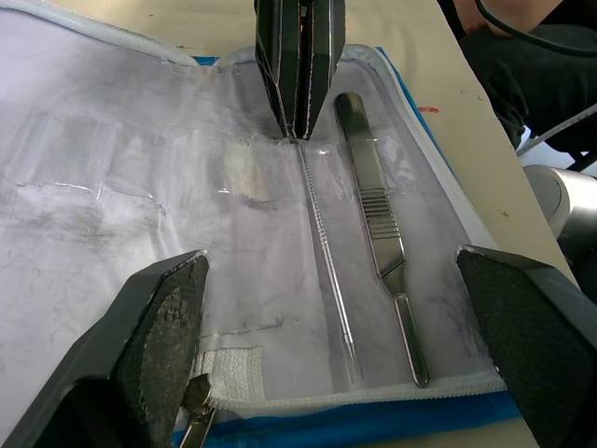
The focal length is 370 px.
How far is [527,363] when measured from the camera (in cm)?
7.0

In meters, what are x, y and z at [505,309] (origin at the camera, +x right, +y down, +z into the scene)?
(0.044, 0.019, 0.077)

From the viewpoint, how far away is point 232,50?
183 millimetres

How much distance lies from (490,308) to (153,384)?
0.235 feet

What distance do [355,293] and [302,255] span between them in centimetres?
1.8

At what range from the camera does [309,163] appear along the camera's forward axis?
0.13 metres

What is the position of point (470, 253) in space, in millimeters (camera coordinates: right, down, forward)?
(42, 8, 90)

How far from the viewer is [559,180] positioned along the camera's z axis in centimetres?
28.9

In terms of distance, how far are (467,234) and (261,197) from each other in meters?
0.07

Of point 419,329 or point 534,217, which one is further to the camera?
point 534,217

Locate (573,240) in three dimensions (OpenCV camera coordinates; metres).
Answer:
(0.211, 0.014, 0.277)

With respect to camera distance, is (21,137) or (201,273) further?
(21,137)

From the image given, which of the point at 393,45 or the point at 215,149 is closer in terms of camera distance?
the point at 215,149

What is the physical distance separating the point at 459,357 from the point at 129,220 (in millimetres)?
97

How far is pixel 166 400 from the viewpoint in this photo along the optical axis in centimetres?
6.7

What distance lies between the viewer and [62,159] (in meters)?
0.12

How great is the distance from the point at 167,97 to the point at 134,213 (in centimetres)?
6.0

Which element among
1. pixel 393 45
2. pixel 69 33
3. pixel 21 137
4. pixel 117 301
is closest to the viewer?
pixel 117 301

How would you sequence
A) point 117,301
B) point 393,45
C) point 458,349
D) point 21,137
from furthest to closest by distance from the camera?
point 393,45 → point 21,137 → point 458,349 → point 117,301

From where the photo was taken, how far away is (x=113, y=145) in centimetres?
12.5

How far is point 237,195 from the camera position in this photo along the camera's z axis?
116 mm

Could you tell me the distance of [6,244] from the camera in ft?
0.32

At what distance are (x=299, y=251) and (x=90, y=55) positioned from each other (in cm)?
12.7
